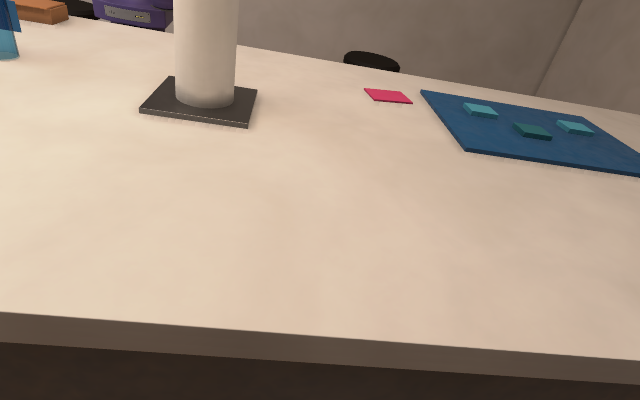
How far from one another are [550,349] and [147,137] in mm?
836

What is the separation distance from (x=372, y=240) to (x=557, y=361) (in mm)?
321

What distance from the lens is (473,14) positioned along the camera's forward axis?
12.460ft

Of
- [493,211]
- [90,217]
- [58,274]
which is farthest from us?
[493,211]

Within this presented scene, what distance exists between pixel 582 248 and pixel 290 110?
787mm

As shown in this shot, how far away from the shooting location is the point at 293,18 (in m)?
3.749

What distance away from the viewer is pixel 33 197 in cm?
62.0

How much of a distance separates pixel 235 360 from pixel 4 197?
444 millimetres

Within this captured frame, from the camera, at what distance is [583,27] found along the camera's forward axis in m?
3.694

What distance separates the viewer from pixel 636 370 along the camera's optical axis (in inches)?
22.71

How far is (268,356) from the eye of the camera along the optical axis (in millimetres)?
519

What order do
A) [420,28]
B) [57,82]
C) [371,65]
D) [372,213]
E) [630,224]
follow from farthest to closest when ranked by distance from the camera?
1. [420,28]
2. [371,65]
3. [57,82]
4. [630,224]
5. [372,213]

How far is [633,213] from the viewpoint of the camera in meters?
0.962

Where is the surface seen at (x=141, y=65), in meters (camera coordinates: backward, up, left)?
(-1.207, 0.419, 0.556)

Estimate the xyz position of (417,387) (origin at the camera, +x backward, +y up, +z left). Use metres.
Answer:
(-0.688, -0.333, -0.173)

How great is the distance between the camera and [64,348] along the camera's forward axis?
0.585m

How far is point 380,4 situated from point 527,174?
3.221 m

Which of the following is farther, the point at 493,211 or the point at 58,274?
the point at 493,211

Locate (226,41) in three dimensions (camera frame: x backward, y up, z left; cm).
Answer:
(-92.5, 37.8, 22.3)

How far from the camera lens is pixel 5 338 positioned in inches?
18.73

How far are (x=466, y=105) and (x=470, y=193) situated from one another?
596 millimetres

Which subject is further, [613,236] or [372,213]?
[613,236]

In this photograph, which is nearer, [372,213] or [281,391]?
[281,391]
